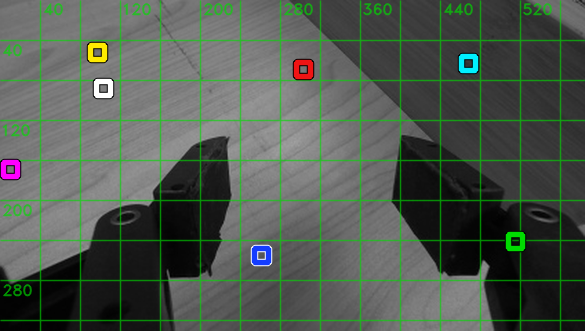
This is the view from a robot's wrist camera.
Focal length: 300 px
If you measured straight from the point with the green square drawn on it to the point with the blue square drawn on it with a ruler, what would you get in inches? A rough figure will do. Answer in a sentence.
The point with the green square drawn on it and the point with the blue square drawn on it sit about 4 inches from each other.
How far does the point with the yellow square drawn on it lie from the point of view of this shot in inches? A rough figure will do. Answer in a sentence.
Relative to the camera, the point with the yellow square drawn on it sits at a depth of 7 inches.
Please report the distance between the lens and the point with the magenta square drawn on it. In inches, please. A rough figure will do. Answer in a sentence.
Along the camera's viewing axis, the point with the magenta square drawn on it is 5 inches out.
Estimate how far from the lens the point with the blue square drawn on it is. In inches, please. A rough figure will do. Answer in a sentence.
The camera sees the point with the blue square drawn on it at a depth of 5 inches.
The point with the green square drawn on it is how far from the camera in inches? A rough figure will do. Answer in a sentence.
In camera coordinates, the point with the green square drawn on it has a depth of 2 inches.
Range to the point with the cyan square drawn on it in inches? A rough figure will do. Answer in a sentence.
From the lens, the point with the cyan square drawn on it is about 5 inches away.
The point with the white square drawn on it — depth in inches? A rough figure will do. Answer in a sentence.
In camera coordinates, the point with the white square drawn on it has a depth of 6 inches.
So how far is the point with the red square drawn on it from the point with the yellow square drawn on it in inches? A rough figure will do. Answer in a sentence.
A string stretched from the point with the red square drawn on it to the point with the yellow square drawn on it would measure 5 inches.
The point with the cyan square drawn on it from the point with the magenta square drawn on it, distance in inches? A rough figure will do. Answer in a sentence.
The distance of the point with the cyan square drawn on it from the point with the magenta square drawn on it is about 8 inches.
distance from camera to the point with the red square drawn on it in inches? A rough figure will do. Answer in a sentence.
Measured from the camera, the point with the red square drawn on it is 7 inches away.
